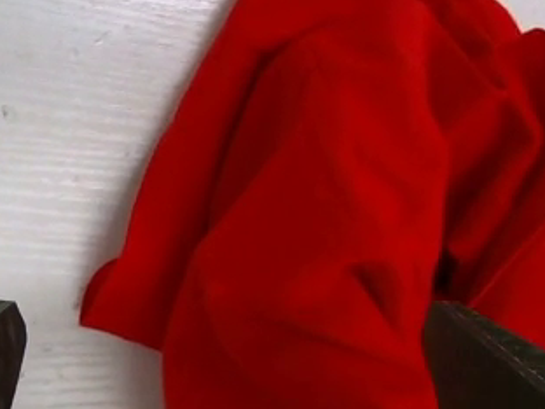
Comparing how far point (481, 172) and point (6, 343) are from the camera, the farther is point (481, 172).
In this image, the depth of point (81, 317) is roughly 8.6 in.
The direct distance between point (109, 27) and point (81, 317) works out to 3.6 in.
